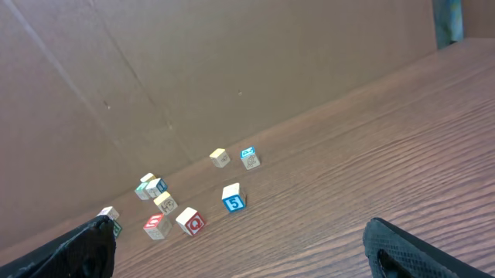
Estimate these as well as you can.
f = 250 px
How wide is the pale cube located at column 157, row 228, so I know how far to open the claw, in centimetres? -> 4.2 cm
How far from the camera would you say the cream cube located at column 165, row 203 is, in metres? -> 0.489 m
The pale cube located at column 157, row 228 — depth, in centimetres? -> 42.3 cm
